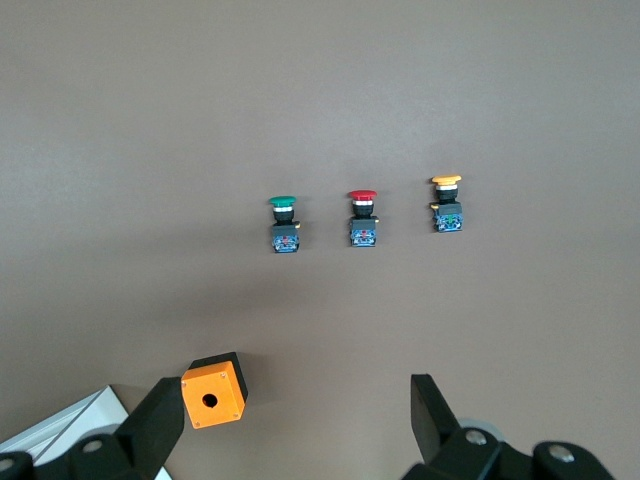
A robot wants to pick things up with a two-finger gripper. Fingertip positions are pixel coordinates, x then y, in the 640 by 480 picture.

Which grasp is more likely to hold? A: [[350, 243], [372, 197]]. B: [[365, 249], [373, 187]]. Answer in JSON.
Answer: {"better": "B", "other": "finger_hits_object"}

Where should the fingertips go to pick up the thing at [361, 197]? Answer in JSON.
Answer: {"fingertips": [[343, 217], [383, 217]]}

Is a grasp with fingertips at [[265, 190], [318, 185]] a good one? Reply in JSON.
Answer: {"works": false, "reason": "misses"}

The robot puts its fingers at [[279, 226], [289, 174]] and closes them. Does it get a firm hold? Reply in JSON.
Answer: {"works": false, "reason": "finger_hits_object"}

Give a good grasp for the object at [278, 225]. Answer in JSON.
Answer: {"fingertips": [[266, 224], [307, 222]]}

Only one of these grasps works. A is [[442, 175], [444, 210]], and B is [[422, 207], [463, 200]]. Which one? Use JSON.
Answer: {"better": "B", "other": "finger_hits_object"}

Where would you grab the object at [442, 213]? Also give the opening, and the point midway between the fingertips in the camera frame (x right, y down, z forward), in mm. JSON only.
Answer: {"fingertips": [[423, 205], [462, 201]], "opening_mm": 57, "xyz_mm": [172, -54, 552]}

